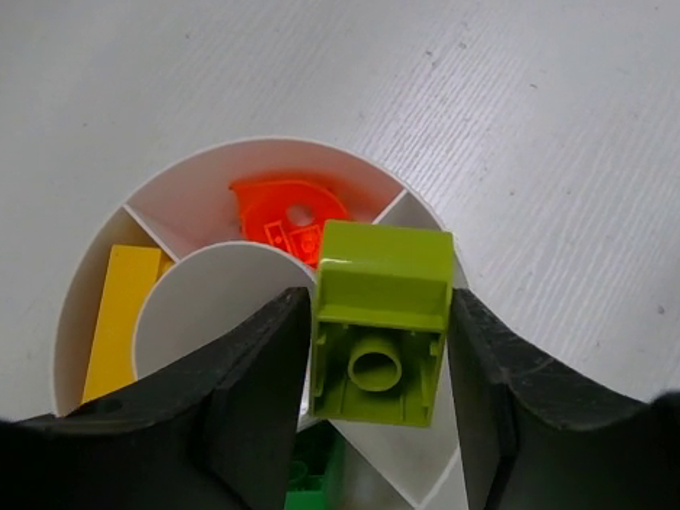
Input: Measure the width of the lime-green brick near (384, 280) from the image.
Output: 3.1 cm
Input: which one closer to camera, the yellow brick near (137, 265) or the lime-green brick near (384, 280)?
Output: the lime-green brick
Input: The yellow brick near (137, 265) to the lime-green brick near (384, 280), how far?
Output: 11.6 cm
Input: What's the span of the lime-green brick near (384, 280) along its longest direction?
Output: 5.1 cm
